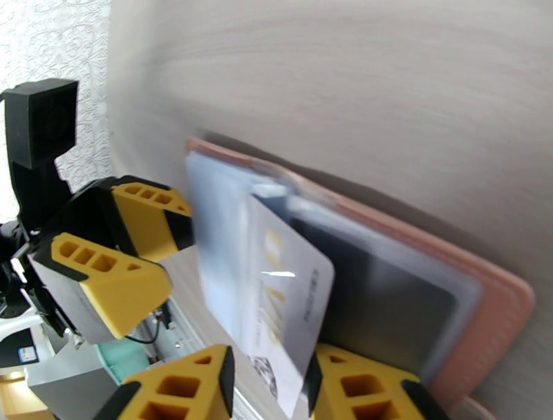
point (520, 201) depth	1.6 inches
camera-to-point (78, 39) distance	16.2 inches
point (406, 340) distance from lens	2.6 inches
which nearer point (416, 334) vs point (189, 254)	Point (416, 334)
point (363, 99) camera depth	2.6 inches
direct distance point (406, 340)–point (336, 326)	1.0 inches
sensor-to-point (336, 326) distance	3.3 inches
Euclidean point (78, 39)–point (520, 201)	27.8 inches
